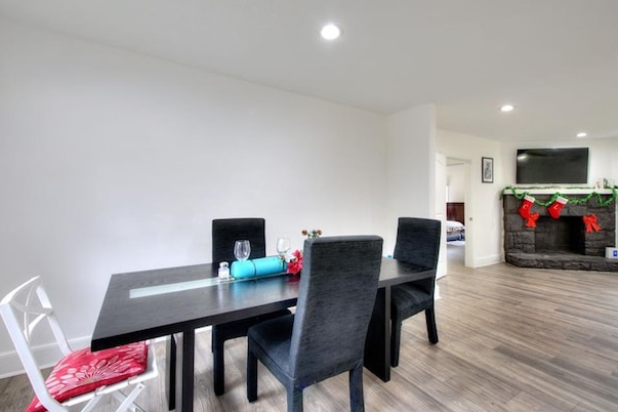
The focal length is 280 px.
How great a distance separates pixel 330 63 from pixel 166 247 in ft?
7.48

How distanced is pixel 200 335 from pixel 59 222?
1496 millimetres

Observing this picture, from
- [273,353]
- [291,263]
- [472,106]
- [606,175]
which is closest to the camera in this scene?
[273,353]

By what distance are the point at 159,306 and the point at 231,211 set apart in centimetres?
164

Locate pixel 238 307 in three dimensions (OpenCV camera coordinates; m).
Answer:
(-0.33, 0.47, 1.29)

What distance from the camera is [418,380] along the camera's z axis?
76.2 inches

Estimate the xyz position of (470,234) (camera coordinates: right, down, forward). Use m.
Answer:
(3.06, 0.53, 5.16)

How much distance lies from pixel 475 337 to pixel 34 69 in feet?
13.9

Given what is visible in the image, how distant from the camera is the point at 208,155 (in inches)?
109

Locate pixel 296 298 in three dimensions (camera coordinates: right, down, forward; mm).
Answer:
(-61, 471, 1411)

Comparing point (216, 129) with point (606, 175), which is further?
point (606, 175)

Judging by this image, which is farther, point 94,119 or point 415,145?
point 415,145

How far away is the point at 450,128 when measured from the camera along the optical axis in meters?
4.68

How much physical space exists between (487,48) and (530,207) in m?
4.56

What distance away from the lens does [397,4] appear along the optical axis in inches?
69.7

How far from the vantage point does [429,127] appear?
3.58m

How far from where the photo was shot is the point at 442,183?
4735mm

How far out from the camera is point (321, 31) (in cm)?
207

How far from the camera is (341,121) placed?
3727mm

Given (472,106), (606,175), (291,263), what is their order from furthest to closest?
(606,175) → (472,106) → (291,263)

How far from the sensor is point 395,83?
9.83 ft

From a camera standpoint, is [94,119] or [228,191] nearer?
[94,119]

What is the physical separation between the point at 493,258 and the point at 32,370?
6.54 metres
